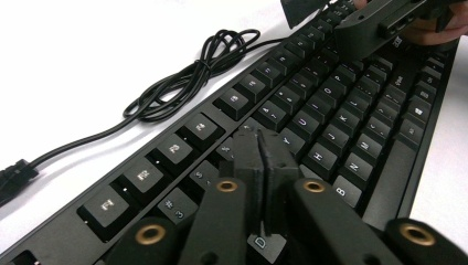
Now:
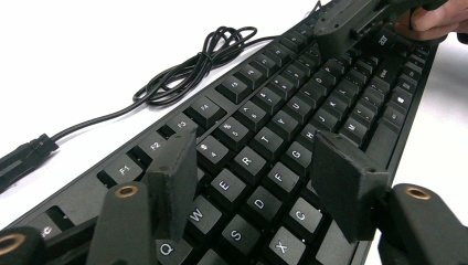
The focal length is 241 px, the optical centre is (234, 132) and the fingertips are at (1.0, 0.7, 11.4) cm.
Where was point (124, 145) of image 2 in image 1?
[109, 173]
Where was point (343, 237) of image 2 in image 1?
out of view
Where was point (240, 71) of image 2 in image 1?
[240, 82]
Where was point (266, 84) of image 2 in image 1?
[269, 97]
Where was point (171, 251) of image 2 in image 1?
out of view
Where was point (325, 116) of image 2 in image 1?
[335, 133]
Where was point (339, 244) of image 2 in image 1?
out of view
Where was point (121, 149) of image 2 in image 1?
[106, 179]
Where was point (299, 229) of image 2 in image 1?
out of view
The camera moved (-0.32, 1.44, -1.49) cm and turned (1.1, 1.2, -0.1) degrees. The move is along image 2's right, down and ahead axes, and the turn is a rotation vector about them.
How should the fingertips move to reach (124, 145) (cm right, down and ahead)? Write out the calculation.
Same point in image 1: (109, 173)
Lens distortion: small
Corrected for the turn = (109, 173) rotated by (-1.1, -1.2, 0.1) degrees = (102, 178)
Shift in y = 178 - 145 = 33 px
Pixels from centre = 178 - 132 = 46 px
Depth = (focal length · move down - pixels from centre · move ahead) / shift = (241 · 1.44 - 46 · (-1.49)) / 33 = (347.04 - (-68.54)) / 33 = 415.58 / 33 = 12.6 cm
Right of the camera = (x - centre x) · depth / focal length = (124 - 234) · 12.6 / 241 = -5.8 cm
Down from the camera = (y - centre y) · depth / focal length = (145 - 132) · 12.6 / 241 = 0.7 cm
From the fingertips = (right, down, depth) - fingertips = (-5.8, 0.7, 12.6) - (1.0, 0.7, 11.4) = (-6.8, 0.0, 1.2) cm
Between the fingers? no
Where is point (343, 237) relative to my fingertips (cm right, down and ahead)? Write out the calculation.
Same point in image 1: out of view, so can't triangulate
Depth ≈ 11.6 cm
Right of the camera = (x - centre x) · depth / focal length = (343 - 234) · 11.6 / 241 = 5.2 cm
Down from the camera = (y - centre y) · depth / focal length = (237 - 132) · 11.6 / 241 = 5.1 cm
From the fingertips = (right, down, depth) - fingertips = (5.2, 5.1, 11.6) - (1.0, 0.7, 11.4) = (4.2, 4.4, 0.2) cm
Between the fingers? no
